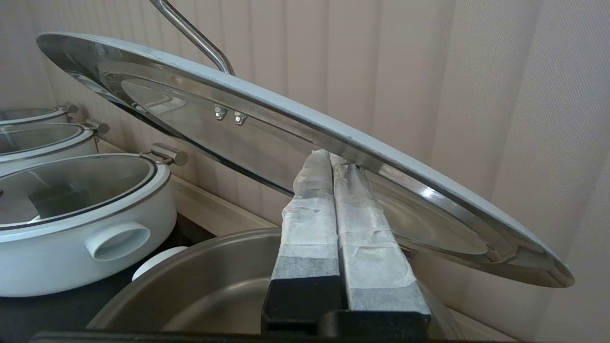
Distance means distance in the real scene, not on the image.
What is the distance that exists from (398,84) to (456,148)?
0.095 meters

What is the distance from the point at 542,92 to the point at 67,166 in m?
0.797

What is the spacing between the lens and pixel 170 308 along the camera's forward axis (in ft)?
1.134

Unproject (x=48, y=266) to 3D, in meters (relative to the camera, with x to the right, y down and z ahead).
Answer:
(-0.355, 0.129, 0.417)

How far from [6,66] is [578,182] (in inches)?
67.91

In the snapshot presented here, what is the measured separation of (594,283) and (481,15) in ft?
0.885

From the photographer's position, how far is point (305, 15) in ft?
1.304

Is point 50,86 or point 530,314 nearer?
point 530,314

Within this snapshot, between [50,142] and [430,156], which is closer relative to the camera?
[430,156]

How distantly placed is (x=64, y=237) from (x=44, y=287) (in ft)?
0.285

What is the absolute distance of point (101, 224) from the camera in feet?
1.425

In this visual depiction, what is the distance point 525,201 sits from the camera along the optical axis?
299 millimetres

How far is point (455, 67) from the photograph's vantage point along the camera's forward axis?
304mm

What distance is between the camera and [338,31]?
0.375m

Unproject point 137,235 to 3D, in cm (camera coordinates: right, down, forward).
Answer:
(-26.1, 9.6, 47.0)

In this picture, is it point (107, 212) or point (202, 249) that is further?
point (107, 212)

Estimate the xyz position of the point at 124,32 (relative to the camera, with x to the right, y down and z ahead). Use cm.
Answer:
(-44.0, -33.9, 73.1)

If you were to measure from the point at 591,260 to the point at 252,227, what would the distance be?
1.575ft

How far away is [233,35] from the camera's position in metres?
0.496

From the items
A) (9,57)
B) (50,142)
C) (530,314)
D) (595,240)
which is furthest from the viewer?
(9,57)

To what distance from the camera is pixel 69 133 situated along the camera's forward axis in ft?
2.810

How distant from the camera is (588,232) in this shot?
0.272 meters

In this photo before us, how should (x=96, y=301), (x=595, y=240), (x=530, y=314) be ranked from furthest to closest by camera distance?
1. (x=96, y=301)
2. (x=530, y=314)
3. (x=595, y=240)
